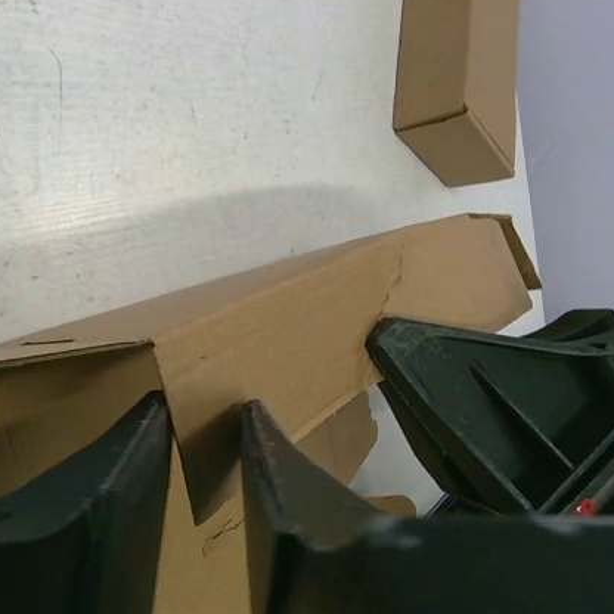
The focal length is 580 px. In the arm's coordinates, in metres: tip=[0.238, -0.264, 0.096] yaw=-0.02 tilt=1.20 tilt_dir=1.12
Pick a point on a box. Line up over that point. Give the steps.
Box: pixel (455, 83)
Going straight down, the gripper lands at: (204, 408)
Error right in the image ≈ 0.251 m
Error up in the image ≈ 0.214 m
Image right, in the arm's axes = (cos(yaw), sin(yaw)) = (cos(-0.02), sin(-0.02)) = (1.000, -0.020)
Image up, in the arm's axes = (-sin(yaw), cos(yaw)) = (0.020, 1.000)
Move = error right × image right + error up × image up = 0.251 × (1.000, -0.020) + 0.214 × (0.020, 1.000) = (0.255, 0.209) m
Goal = tip + move = (0.238, -0.264) + (0.255, 0.209) = (0.493, -0.055) m
Length of the move = √(0.255² + 0.209²) = 0.330 m
Already lined up (within 0.02 m)? 0.330 ≥ 0.02, so no
